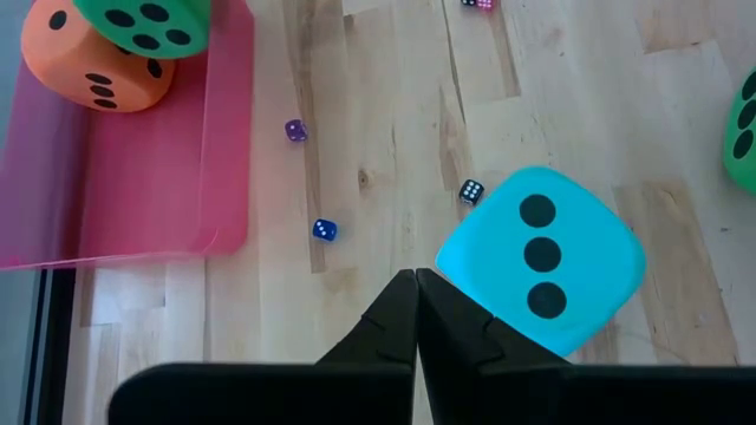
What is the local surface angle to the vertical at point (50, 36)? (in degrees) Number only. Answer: 88
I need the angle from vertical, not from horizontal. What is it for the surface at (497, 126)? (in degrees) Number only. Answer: 90
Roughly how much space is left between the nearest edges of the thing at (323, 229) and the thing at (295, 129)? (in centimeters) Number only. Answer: 7.2
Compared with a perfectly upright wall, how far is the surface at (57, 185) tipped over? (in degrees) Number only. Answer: 13
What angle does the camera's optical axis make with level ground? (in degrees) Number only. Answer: 71
